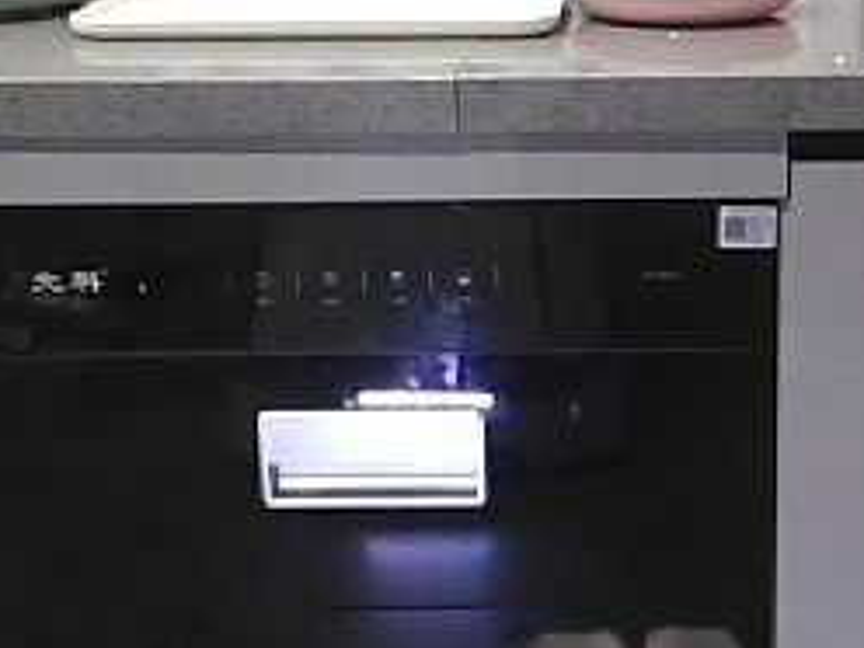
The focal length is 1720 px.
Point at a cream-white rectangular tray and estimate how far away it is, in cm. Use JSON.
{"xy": [301, 1], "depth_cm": 143.2}
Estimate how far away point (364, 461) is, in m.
1.267
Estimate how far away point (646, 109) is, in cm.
116.8
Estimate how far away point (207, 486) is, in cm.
127.2
